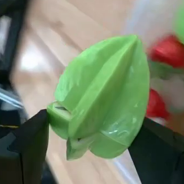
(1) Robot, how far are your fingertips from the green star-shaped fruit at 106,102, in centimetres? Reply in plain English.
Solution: The Euclidean distance from the gripper fingertips to the green star-shaped fruit at 106,102 is 3 centimetres.
